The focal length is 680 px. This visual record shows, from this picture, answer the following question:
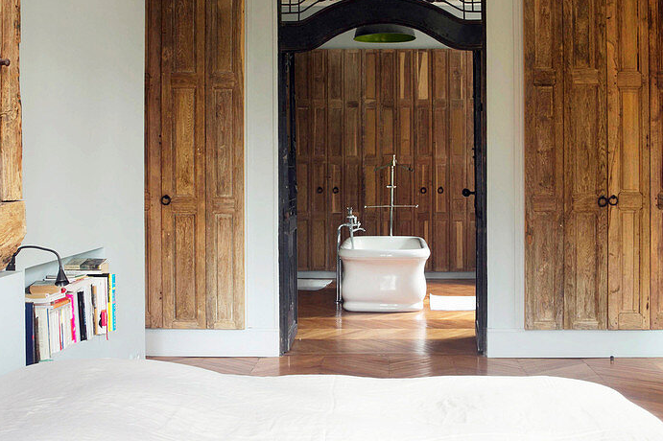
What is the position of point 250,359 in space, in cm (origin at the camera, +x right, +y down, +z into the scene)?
(-54, 94, 473)

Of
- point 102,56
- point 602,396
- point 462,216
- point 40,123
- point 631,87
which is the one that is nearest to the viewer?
point 602,396

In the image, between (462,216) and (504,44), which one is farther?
(462,216)

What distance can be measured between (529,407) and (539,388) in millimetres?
173

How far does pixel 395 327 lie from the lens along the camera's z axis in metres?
5.70

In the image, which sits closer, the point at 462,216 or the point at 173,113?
the point at 173,113

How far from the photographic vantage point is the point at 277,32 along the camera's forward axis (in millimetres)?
4714

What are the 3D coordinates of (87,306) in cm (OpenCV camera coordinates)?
(-95, 33, 275)

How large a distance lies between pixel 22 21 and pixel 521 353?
369cm

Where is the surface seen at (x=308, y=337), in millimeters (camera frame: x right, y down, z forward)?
(-173, 895, 5334)

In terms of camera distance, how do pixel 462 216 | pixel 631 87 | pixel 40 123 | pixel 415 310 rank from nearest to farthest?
pixel 40 123
pixel 631 87
pixel 415 310
pixel 462 216

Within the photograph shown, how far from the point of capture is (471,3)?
473 centimetres

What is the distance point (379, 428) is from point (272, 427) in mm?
234

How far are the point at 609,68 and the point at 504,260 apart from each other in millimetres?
1502

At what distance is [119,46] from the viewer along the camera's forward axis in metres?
3.35

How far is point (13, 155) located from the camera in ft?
7.27

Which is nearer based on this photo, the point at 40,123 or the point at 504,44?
the point at 40,123

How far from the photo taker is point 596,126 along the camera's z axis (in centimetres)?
460

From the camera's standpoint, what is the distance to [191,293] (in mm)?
4824

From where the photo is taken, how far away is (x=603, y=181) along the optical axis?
4.62 m

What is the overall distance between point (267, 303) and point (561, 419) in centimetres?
337

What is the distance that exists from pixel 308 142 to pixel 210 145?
337 centimetres

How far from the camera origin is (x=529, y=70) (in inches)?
181
